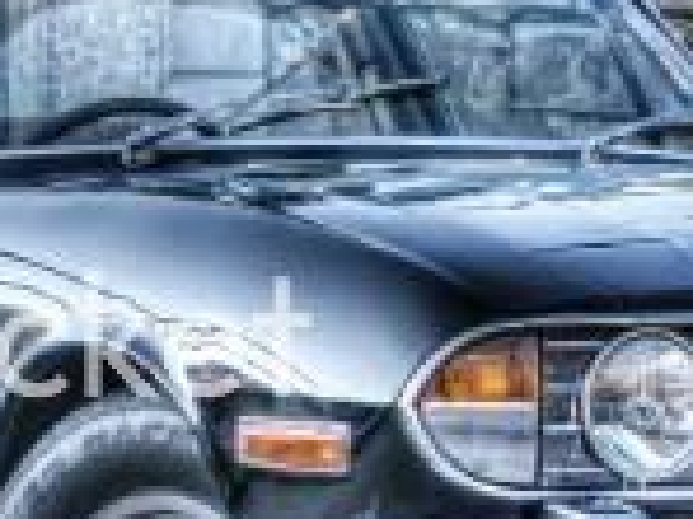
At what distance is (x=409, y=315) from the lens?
13.1 feet

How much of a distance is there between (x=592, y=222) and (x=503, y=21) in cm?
115

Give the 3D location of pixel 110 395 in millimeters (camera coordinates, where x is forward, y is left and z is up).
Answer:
(4397, 295, -169)

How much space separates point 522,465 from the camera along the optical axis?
3972 millimetres

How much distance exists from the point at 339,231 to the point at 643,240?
369 mm

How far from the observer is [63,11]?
529 centimetres

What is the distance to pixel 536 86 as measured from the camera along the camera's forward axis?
5.35m

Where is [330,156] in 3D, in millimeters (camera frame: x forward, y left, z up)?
(4998, 24, 145)

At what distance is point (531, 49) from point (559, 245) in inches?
51.7

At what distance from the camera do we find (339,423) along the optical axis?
3993mm

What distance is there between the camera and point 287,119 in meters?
5.06

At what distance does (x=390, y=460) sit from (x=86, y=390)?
2.01 ft

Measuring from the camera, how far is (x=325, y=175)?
4785mm

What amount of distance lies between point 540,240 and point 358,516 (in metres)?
0.44

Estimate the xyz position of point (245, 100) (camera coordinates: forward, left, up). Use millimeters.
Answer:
(5092, 145, 229)

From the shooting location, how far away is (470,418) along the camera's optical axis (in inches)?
156

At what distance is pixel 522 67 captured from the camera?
538cm

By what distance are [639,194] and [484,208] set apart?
1.07 ft
